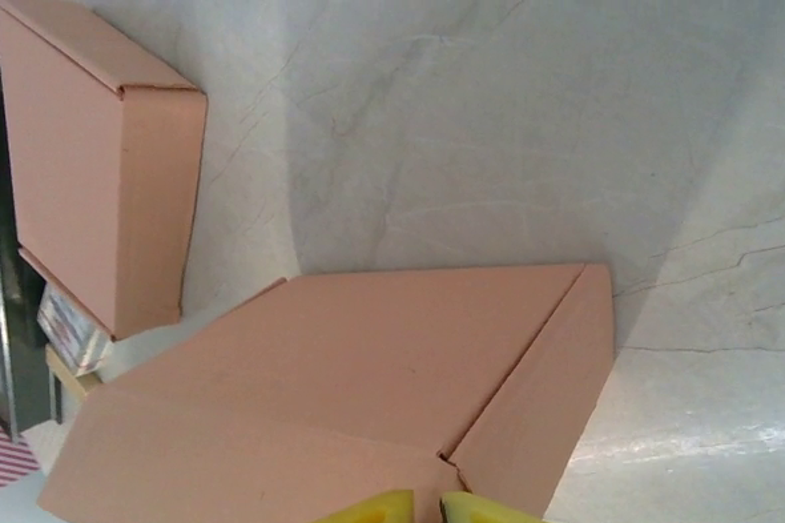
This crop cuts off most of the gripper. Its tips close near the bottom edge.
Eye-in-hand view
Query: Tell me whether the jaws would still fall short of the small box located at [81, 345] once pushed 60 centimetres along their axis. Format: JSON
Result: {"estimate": false}
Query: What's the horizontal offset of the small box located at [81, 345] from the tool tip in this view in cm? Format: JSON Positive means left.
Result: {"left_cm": 25.8}
